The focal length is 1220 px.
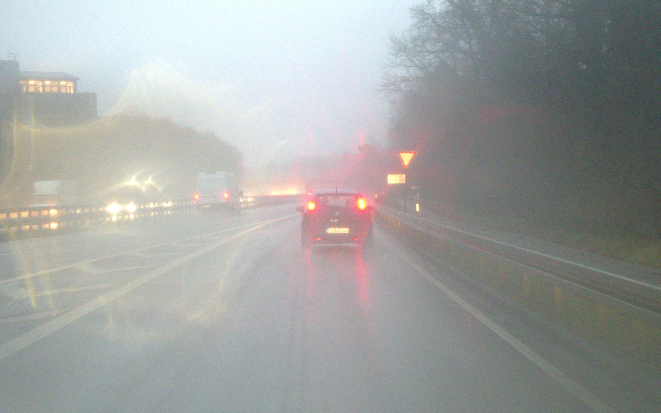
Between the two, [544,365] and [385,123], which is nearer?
[544,365]

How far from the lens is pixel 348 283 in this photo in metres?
26.9

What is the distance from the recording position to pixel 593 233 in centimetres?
3254

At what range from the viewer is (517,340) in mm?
12529

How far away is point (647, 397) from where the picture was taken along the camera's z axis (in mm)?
9174

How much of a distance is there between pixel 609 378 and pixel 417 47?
3838 cm

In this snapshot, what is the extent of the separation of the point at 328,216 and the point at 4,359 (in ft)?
53.4

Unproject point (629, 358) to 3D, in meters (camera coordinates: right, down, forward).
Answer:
(2.59, 1.31, 10.61)

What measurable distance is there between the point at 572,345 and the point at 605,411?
3.66 meters

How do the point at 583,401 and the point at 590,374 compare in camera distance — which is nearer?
the point at 583,401

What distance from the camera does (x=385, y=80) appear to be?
47863 millimetres

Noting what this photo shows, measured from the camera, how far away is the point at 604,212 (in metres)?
39.5

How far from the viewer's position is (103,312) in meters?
15.4

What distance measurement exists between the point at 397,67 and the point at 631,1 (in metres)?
12.5

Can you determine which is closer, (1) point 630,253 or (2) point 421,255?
(1) point 630,253

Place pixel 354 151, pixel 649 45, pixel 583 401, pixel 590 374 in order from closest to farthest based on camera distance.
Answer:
pixel 583 401 < pixel 590 374 < pixel 649 45 < pixel 354 151

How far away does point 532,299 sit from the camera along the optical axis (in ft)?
52.6

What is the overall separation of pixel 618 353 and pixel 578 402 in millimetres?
2035

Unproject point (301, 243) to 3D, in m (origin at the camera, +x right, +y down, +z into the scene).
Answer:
(-0.65, 0.80, 27.01)

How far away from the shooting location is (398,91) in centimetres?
4801

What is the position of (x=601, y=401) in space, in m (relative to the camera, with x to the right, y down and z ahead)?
(2.00, 1.43, 9.01)

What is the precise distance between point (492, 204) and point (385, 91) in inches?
239

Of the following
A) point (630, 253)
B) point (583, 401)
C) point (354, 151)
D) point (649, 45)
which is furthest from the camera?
point (354, 151)
